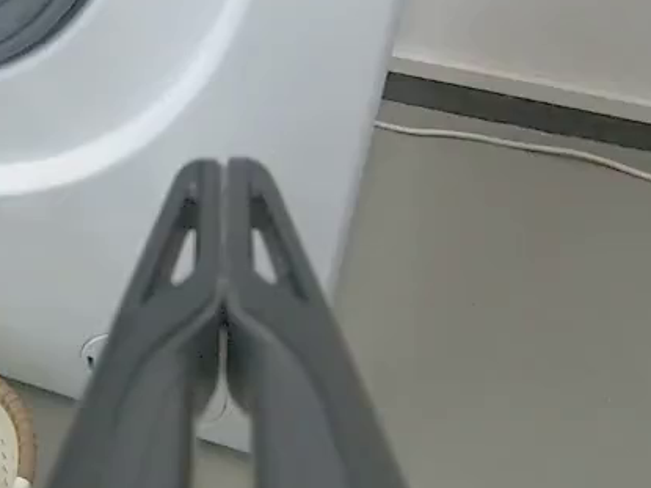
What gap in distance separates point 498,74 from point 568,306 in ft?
0.98

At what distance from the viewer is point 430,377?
0.73m

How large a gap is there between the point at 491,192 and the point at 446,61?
0.17 meters

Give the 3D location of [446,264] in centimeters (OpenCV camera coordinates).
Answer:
(12.0, 1.8, 82.4)

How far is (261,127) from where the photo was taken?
0.38 meters

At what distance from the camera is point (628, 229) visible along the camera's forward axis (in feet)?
2.93

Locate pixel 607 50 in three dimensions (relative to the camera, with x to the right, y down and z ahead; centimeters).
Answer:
(31.8, -22.2, 90.5)

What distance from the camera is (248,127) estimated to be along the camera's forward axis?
385mm

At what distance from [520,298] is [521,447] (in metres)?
0.16

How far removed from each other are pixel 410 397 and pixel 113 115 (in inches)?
15.91

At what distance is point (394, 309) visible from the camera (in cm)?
77.4

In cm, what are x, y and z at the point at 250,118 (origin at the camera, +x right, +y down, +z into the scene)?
(-3.8, -6.3, 38.1)

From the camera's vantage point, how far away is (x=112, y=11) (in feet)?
1.23

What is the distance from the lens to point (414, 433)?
0.69 metres

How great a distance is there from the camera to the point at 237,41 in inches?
13.83

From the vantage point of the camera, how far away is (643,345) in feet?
2.59

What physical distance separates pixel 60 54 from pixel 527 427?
1.675 ft
